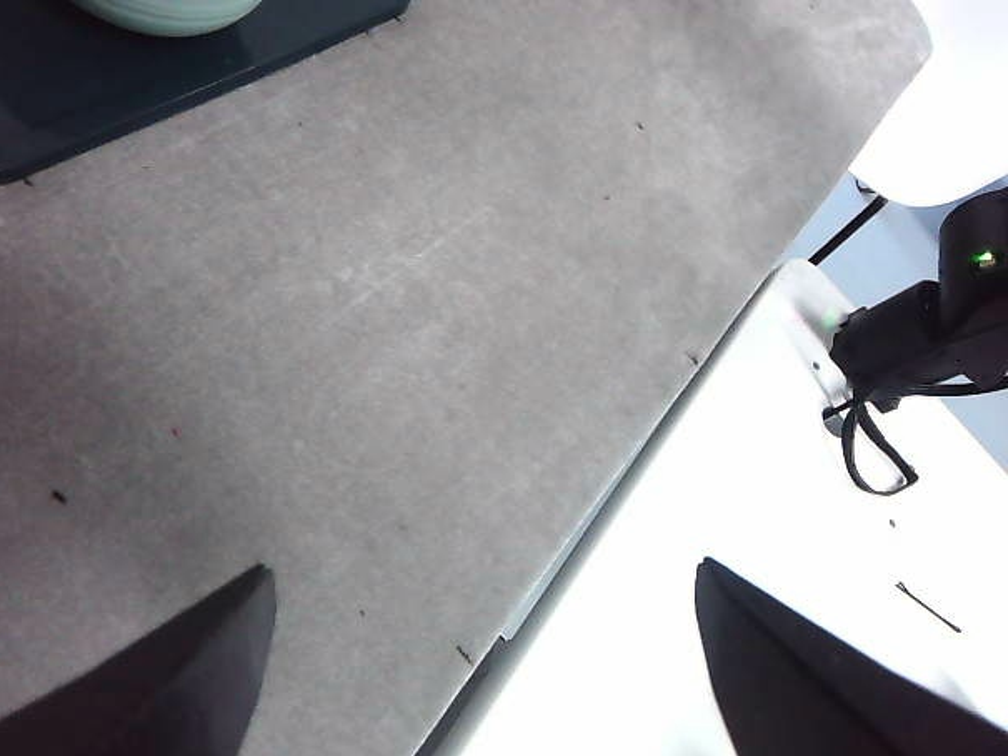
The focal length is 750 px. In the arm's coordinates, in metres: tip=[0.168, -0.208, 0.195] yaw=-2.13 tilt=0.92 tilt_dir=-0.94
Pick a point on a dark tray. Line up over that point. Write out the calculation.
Dark tray: at (47, 82)
Where the gripper would land: (274, 695)
Offset right in the image ≈ -0.118 m
Offset up in the image ≈ 0.217 m
Image right, in the arm's axes = (cos(yaw), sin(yaw)) = (cos(-2.13), sin(-2.13)) = (-0.531, -0.848)
Image up, in the arm's axes = (-sin(yaw), cos(yaw)) = (0.848, -0.531)
Move = offset right × image right + offset up × image up = -0.118 × (-0.531, -0.848) + 0.217 × (0.848, -0.531) = (0.247, -0.015) m
New position = tip + move = (0.168, -0.208) + (0.247, -0.015) = (0.415, -0.223) m
Distance to move = √(0.247² + (-0.015)²) = 0.247 m
Already lined up (within 0.02 m)? 0.247 ≥ 0.02, so no
